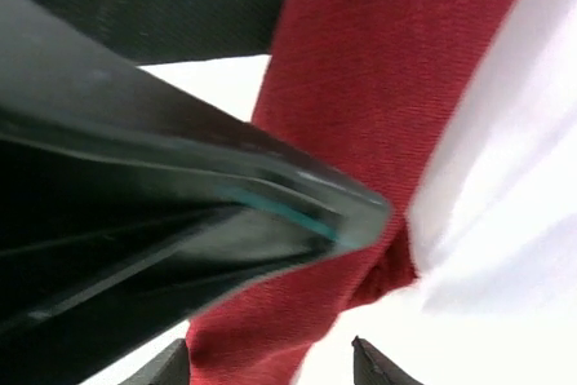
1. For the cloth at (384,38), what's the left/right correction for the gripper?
right by 1 inch
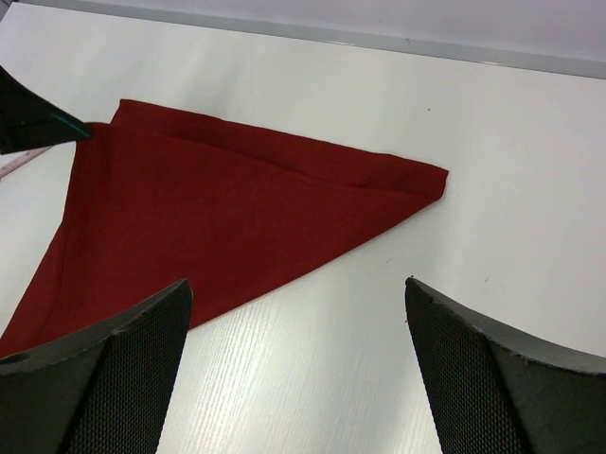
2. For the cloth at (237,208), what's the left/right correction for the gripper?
left by 3 inches
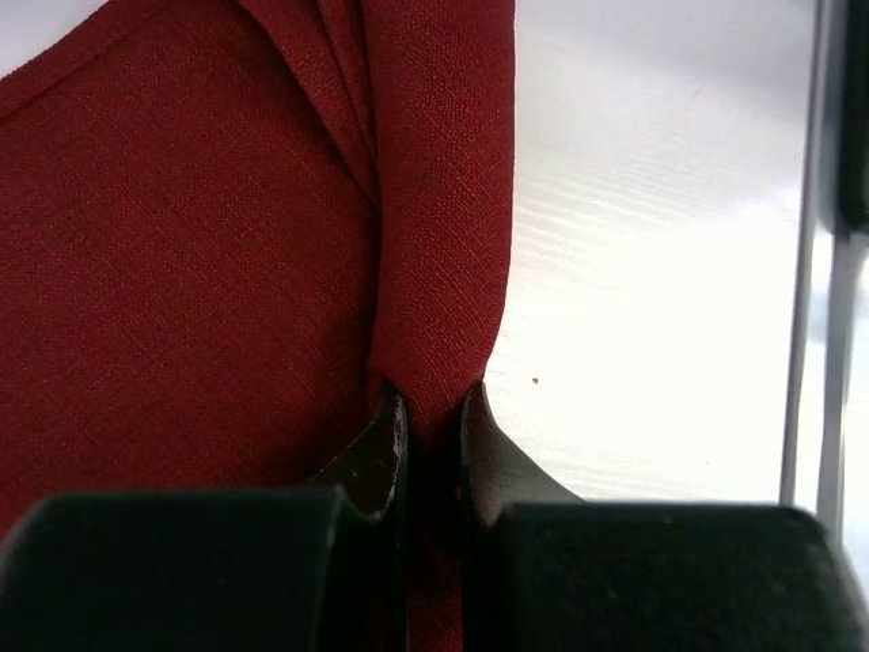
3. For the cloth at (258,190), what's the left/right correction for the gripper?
left by 2 inches
